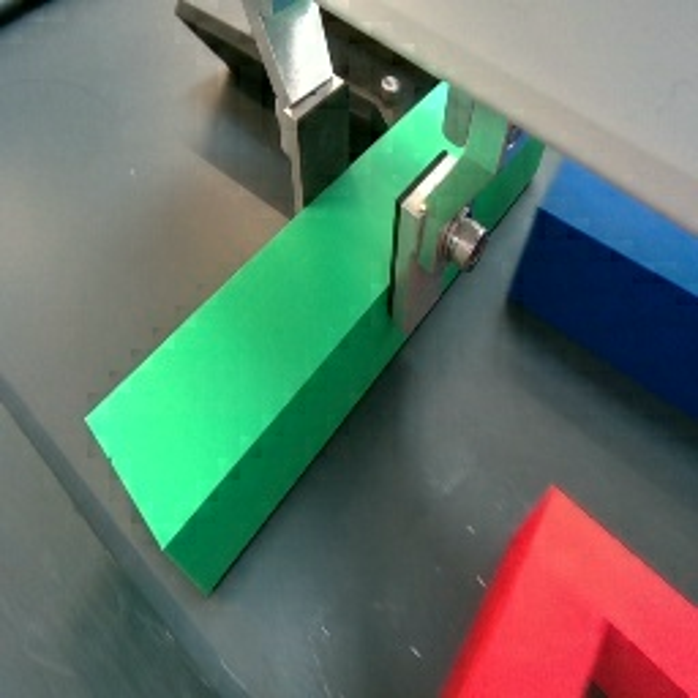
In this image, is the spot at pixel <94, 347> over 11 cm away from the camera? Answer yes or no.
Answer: yes
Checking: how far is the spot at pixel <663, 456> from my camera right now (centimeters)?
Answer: 14.6
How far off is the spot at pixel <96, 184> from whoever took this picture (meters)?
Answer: 0.210
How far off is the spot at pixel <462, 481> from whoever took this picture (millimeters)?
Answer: 143
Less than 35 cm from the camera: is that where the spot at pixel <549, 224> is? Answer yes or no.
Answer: yes
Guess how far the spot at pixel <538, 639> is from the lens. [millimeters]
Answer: 94
